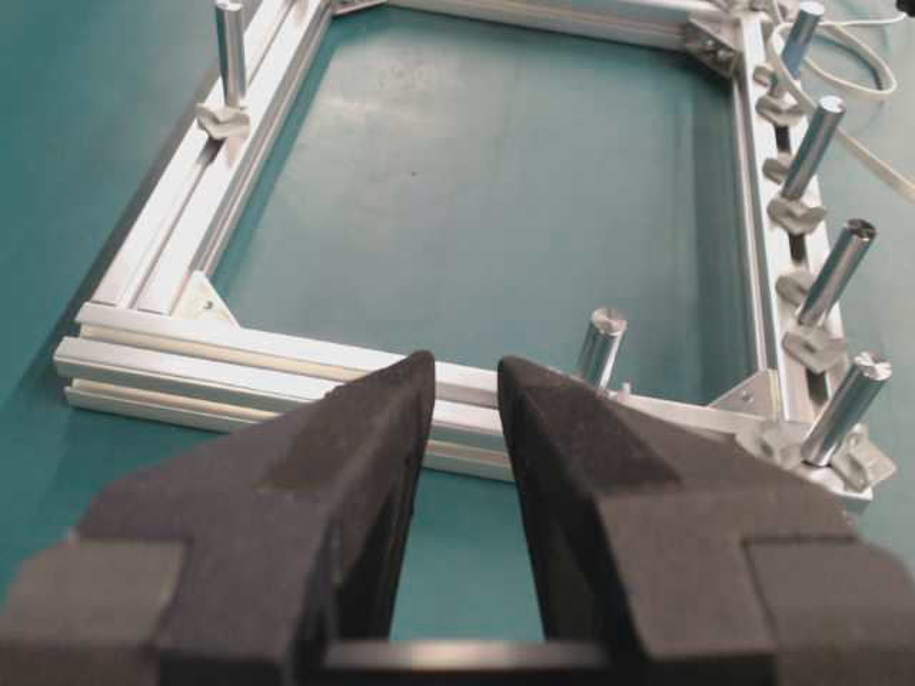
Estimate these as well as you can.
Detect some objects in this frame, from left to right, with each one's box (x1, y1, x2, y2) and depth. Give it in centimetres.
- aluminum frame: [54, 0, 848, 480]; 35.2 cm
- metal rod: [214, 0, 247, 107]; 42.9 cm
- metal rod: [575, 307, 628, 390]; 32.1 cm
- white cable: [766, 23, 915, 203]; 50.5 cm
- white cable: [768, 0, 906, 101]; 60.0 cm
- metal rod: [781, 96, 845, 200]; 39.7 cm
- metal rod: [781, 1, 825, 79]; 46.1 cm
- metal rod: [798, 219, 878, 326]; 34.4 cm
- metal rod: [801, 352, 892, 466]; 30.2 cm

